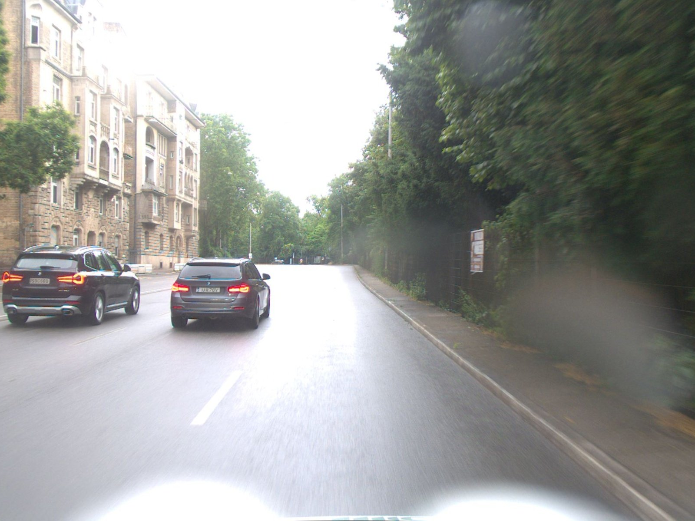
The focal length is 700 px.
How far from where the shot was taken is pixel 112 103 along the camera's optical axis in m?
57.6

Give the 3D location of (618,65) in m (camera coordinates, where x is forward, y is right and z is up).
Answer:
(4.71, 1.82, 1.25)

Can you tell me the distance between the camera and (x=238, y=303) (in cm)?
1342

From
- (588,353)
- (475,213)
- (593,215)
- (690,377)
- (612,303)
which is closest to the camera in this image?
(690,377)

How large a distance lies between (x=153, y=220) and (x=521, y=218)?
6622 cm

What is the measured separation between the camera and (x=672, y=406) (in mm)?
6332

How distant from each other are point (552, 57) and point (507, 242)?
6.85m

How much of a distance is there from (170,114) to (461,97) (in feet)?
241

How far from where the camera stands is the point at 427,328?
1415cm

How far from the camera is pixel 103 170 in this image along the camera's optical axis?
183 ft

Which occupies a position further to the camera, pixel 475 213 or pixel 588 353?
pixel 475 213

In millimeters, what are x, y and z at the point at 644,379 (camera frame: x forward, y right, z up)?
(6978, 2955, -1129)

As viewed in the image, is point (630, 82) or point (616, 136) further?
point (616, 136)

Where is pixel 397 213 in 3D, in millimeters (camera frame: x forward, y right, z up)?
(20874, 1492, 1338)

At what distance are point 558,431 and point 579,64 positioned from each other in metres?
2.87

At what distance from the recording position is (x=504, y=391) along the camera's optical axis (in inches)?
305

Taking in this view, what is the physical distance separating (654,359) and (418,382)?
295 centimetres

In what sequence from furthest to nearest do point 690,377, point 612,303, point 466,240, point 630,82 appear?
point 466,240 > point 612,303 > point 690,377 > point 630,82

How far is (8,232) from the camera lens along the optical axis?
46568 mm

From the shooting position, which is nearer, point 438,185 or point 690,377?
point 690,377

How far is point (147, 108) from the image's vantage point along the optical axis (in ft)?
231

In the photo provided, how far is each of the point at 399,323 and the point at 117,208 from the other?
166 ft

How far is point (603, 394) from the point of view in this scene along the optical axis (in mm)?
7046
